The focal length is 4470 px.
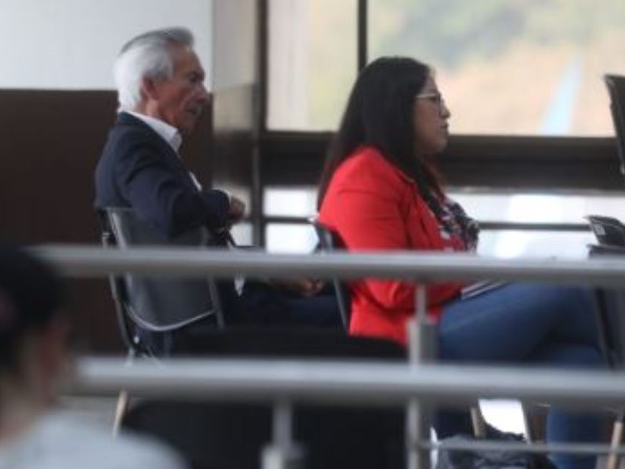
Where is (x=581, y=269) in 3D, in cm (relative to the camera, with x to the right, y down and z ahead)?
(36, 5, 596)

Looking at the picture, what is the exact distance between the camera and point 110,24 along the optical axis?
14.9 meters

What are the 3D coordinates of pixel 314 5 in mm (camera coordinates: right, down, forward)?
(9, -925, 18054)

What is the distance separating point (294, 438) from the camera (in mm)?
6159

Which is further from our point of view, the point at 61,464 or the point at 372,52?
the point at 372,52

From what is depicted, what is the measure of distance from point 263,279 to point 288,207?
7.93m

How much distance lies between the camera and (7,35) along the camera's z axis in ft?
49.0

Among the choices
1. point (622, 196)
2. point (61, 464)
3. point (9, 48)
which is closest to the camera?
point (61, 464)

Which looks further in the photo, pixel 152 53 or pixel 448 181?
pixel 448 181

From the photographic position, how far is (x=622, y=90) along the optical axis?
14661 millimetres

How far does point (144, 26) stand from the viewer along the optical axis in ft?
48.8

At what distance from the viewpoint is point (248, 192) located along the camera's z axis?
17371mm

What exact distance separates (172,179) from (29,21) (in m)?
4.41

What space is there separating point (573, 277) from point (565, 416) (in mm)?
3875

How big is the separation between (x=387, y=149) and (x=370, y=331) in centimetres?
62

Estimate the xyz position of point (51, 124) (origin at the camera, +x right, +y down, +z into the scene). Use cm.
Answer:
(-88, -37, 1509)

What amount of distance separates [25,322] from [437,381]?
2.33ft

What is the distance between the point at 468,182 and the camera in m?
18.1

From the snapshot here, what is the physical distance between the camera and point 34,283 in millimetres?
4048

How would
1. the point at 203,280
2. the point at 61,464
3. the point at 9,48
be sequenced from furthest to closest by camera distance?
the point at 9,48
the point at 203,280
the point at 61,464

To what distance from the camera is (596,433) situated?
9948 millimetres

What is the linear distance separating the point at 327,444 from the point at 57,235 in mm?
9170
